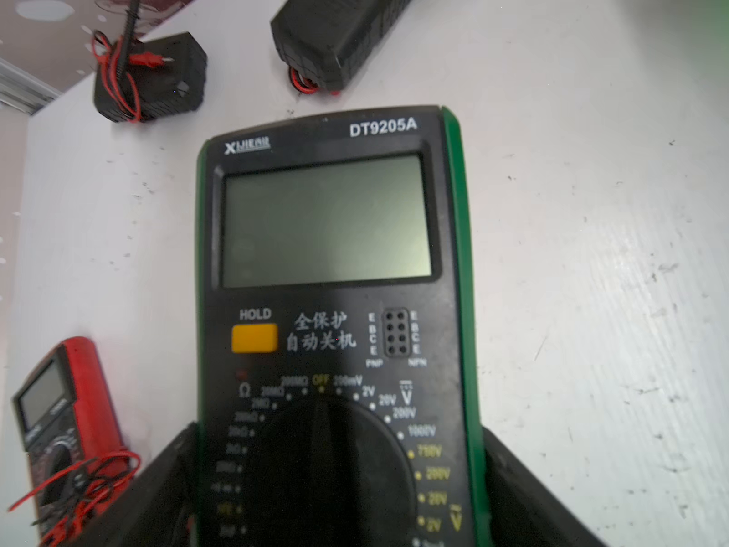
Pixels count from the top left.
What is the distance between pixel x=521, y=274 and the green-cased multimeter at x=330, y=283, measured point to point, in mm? 142 mm
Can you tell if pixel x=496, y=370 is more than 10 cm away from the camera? Yes
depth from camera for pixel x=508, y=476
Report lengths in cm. 8.0 cm
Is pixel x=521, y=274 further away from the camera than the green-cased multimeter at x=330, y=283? Yes
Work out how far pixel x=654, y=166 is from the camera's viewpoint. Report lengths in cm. 17.7 cm
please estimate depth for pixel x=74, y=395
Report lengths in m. 0.251 m
